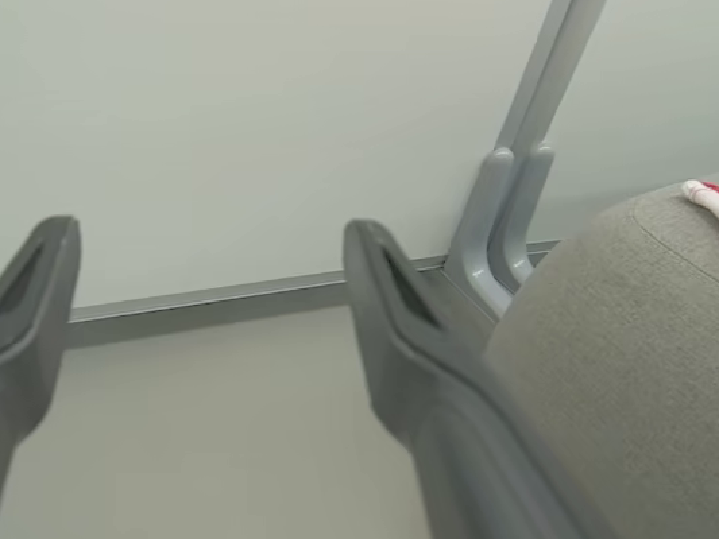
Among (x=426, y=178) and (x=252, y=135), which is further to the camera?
(x=426, y=178)

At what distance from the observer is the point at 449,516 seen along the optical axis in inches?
3.13

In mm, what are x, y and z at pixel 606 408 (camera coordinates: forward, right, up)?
(538, 172, -98)

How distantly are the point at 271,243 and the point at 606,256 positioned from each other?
1.088 feet

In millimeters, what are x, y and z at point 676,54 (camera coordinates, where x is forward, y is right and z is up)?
(905, 389, 272)

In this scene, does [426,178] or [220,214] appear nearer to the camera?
[220,214]

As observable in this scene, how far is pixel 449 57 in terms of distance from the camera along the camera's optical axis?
0.705 meters

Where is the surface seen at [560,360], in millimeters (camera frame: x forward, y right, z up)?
(568, 150, -68)

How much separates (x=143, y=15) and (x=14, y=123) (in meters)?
0.141

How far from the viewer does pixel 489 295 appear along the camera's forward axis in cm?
88.2

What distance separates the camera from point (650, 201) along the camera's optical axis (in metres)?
0.579

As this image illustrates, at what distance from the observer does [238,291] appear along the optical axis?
2.472 ft

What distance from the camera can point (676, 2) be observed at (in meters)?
0.843

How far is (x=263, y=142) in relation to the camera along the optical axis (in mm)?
642

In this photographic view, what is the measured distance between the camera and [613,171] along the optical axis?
0.994 m

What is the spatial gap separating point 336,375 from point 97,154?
38.3 cm

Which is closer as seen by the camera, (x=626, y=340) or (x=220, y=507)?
(x=626, y=340)

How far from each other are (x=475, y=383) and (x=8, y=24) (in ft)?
1.611

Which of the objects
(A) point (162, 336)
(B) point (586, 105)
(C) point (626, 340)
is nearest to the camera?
(C) point (626, 340)

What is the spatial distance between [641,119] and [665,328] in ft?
1.734

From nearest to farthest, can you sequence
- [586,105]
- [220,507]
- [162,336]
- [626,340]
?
[626,340] < [220,507] < [162,336] < [586,105]

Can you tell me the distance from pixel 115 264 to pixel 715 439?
1.637 ft

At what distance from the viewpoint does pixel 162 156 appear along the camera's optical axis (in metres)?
0.588
